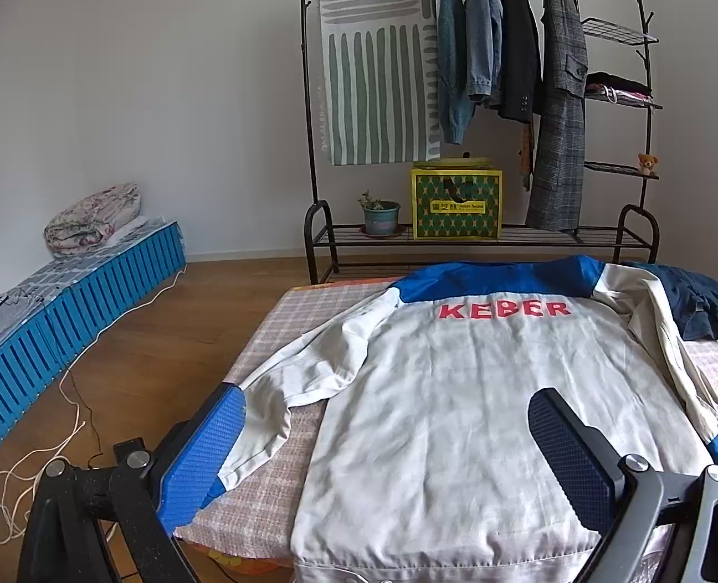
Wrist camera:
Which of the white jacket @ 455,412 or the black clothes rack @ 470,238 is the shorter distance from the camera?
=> the white jacket
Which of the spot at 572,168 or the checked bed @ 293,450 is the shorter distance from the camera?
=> the checked bed @ 293,450
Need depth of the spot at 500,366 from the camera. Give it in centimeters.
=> 49.3 cm
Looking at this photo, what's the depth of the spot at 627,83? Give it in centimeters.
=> 80.7 cm
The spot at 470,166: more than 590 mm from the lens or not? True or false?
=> true
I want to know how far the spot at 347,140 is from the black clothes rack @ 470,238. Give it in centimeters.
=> 59.7 cm
